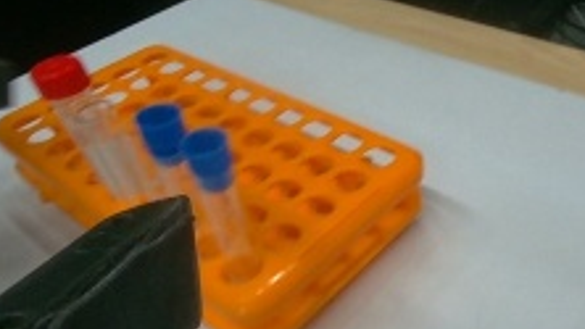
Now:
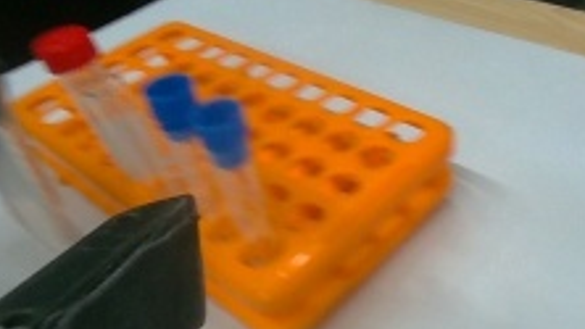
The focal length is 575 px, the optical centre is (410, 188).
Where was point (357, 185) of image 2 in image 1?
[332, 207]
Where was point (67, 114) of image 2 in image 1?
[53, 134]
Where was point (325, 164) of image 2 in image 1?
[302, 186]
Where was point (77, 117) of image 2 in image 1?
[64, 137]
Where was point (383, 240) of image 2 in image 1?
[356, 259]
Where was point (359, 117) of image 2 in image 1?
[335, 141]
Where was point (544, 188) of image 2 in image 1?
[508, 210]
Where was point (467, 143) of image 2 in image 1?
[437, 168]
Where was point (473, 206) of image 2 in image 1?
[441, 227]
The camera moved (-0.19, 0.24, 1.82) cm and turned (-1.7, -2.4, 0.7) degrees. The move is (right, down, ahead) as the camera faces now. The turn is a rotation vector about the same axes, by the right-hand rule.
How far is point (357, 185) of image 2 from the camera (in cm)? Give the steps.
In image 1: (332, 207)
Lens distortion: small
With the camera's turn undone = (332, 207) rotated by (1.7, 2.4, -0.7) degrees = (357, 191)
Shift in y = 191 - 185 = 6 px, too small to triangulate
Depth ≈ 25.2 cm
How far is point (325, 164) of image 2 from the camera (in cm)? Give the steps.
In image 1: (302, 186)
Lens distortion: small
With the camera's turn undone = (302, 186) rotated by (1.7, 2.4, -0.7) degrees = (327, 170)
Shift in y = 170 - 164 = 6 px, too small to triangulate
Depth ≈ 26.0 cm
